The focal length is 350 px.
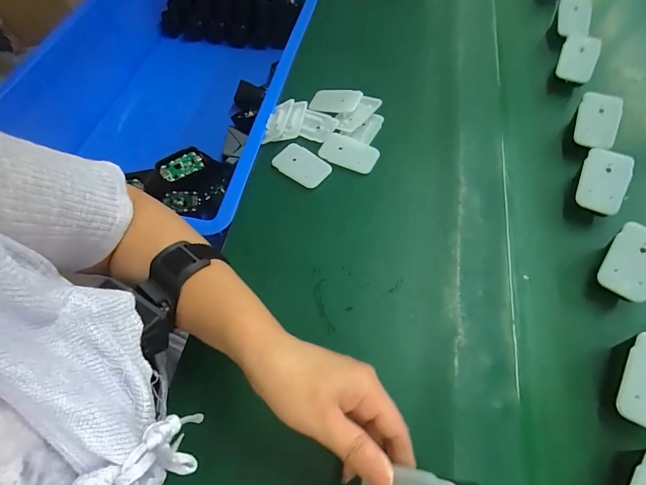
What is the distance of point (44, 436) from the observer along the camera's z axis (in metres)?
0.15

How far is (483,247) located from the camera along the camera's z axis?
1.172ft

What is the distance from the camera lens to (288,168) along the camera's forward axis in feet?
1.37

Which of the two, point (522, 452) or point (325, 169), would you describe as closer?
point (522, 452)

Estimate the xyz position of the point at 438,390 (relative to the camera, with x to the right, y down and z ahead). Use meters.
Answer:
(0.100, 0.128, 0.298)

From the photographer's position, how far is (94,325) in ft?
0.59

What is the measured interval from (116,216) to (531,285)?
0.38 meters

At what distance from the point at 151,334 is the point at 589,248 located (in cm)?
41.7

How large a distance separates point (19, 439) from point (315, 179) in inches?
12.87

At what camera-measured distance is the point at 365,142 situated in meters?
0.42

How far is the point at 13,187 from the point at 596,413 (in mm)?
445

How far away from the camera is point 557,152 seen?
0.41 metres

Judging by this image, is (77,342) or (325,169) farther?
(325,169)

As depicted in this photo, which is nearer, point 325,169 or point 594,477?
point 594,477

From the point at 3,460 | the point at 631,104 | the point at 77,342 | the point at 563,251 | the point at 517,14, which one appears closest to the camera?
the point at 3,460

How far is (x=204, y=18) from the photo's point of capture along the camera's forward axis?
28.10 inches

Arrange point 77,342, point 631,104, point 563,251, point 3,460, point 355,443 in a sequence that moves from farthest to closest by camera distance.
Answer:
point 631,104
point 563,251
point 355,443
point 77,342
point 3,460

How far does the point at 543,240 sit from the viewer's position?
365 mm

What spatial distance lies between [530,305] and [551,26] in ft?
1.39

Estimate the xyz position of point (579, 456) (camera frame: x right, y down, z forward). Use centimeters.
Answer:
(20.1, 16.7, 27.1)

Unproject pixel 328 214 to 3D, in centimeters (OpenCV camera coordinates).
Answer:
(0.6, -3.1, 38.5)

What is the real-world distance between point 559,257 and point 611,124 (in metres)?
0.16

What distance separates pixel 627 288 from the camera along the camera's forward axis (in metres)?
0.31
